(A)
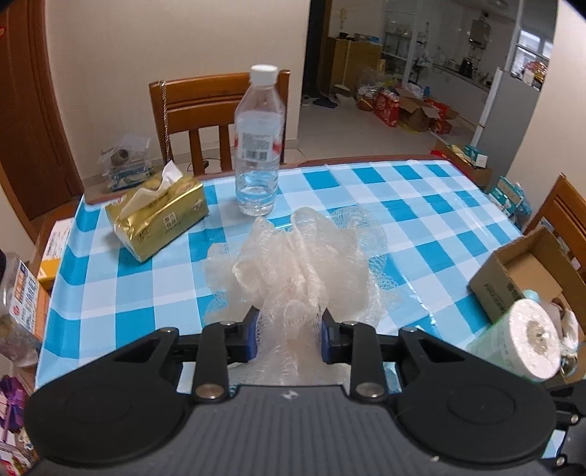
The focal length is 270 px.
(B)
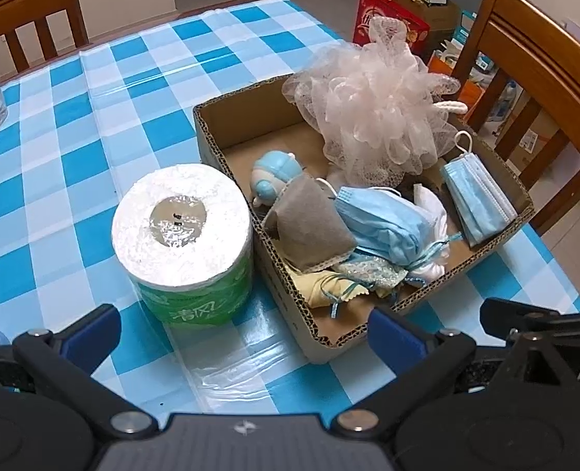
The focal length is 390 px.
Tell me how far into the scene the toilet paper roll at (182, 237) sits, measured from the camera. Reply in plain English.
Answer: Measured from the camera, the toilet paper roll at (182, 237) is 0.24 metres away.
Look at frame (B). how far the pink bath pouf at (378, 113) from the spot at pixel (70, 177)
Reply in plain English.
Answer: Taking depth into account, the pink bath pouf at (378, 113) and the spot at pixel (70, 177) are 0.34 metres apart.
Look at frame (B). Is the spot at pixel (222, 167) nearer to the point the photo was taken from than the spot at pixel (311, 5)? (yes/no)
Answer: yes
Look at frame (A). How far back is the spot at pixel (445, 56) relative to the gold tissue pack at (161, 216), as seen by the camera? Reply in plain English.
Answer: Along the optical axis, the spot at pixel (445, 56) is offset behind the gold tissue pack at (161, 216) by 2.88 metres.
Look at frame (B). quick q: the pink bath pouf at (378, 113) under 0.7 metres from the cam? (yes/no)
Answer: yes
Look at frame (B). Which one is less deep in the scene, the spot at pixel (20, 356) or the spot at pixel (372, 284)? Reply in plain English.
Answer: Comparing how far the spot at pixel (20, 356) and the spot at pixel (372, 284) are from the camera, the nearer is the spot at pixel (20, 356).
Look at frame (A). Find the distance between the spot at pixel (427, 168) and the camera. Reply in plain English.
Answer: The camera sees the spot at pixel (427, 168) at a depth of 0.59 metres.
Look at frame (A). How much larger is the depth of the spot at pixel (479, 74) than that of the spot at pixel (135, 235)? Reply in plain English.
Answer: The spot at pixel (479, 74) is farther from the camera than the spot at pixel (135, 235) by 2.68 metres.
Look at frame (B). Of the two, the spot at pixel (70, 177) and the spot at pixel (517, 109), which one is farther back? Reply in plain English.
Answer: Of the spot at pixel (70, 177) and the spot at pixel (517, 109), the one farther from the camera is the spot at pixel (517, 109).
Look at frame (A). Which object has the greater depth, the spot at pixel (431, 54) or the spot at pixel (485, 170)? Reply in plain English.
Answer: Checking the spot at pixel (431, 54) against the spot at pixel (485, 170), the farther from the camera turns out to be the spot at pixel (431, 54).
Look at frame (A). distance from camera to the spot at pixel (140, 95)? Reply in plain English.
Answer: The distance between the camera and the spot at pixel (140, 95) comes out to 1.39 metres.
